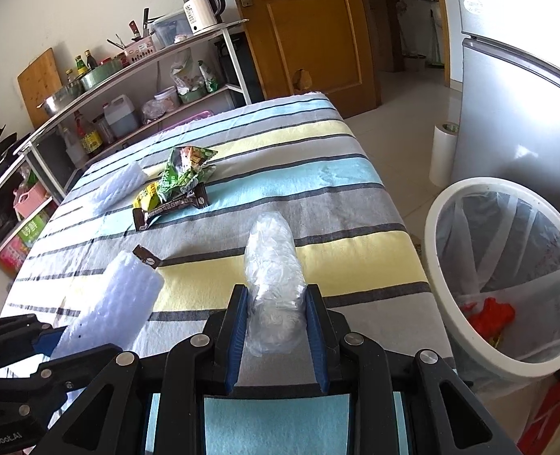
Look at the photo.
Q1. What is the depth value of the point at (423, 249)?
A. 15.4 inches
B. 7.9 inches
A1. B

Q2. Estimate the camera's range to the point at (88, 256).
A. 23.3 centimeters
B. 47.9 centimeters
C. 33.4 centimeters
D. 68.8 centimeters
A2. A

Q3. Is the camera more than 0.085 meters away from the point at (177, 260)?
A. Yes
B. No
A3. A

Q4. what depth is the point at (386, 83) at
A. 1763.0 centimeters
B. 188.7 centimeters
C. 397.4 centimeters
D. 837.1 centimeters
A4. B

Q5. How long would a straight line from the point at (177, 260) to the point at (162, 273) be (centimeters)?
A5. 1.7 centimeters

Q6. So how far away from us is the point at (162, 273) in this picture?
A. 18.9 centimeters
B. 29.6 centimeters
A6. A

